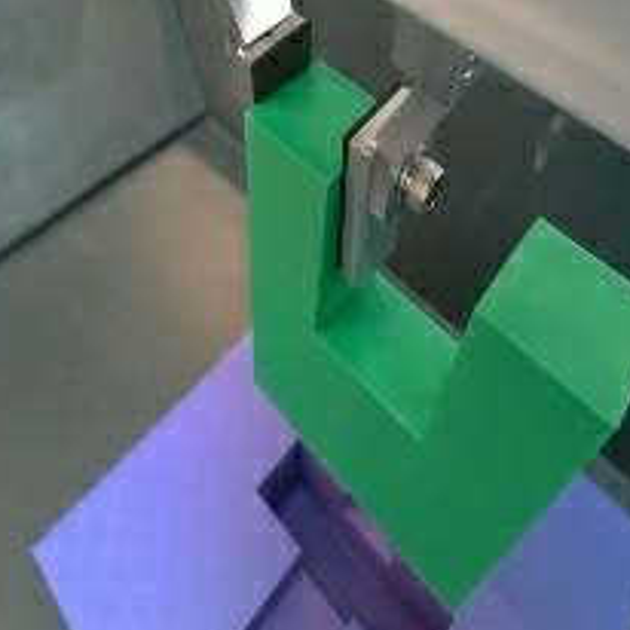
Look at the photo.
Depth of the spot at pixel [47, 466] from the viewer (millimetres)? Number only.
312
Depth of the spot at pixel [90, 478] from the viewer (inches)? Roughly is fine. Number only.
12
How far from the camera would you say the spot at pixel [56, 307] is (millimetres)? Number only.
377
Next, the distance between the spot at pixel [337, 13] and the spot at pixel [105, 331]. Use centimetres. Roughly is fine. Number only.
26
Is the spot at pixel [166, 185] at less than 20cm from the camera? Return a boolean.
False
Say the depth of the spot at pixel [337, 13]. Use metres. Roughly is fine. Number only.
0.37
